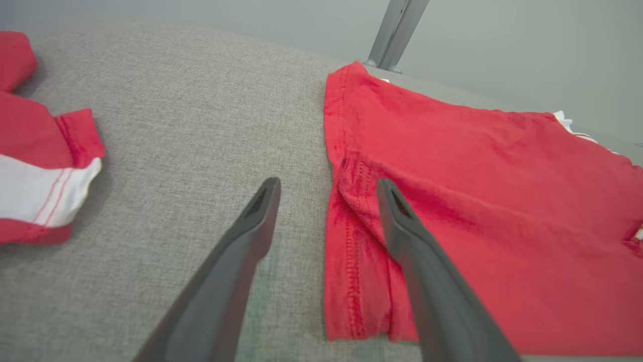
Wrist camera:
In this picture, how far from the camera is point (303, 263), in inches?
5.2
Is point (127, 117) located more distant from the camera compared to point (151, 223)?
yes
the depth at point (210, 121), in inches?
7.0
